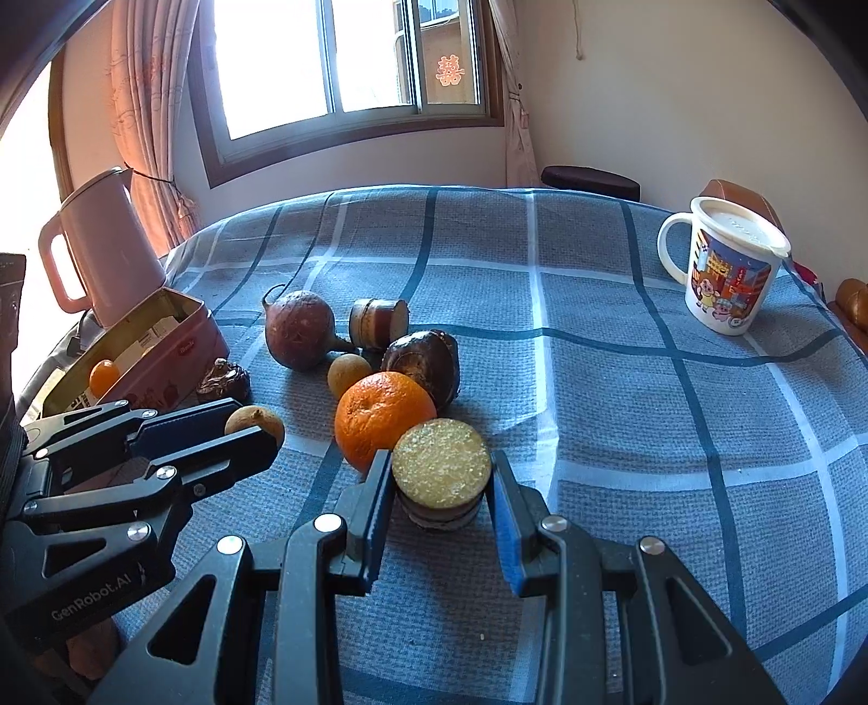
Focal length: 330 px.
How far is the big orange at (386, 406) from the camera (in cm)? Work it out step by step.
Real size ~ 4.4 cm
Opposite edges: (338, 445), (417, 382)
Size in pixels = sqrt((417 - 338)**2 + (445 - 382)**2) = 101 px
Distance = focal length * real size / size in pixels = 330 * 4.4 / 101 = 14.4 cm
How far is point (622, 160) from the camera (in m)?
1.628
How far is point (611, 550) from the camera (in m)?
0.068
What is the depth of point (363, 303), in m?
0.205
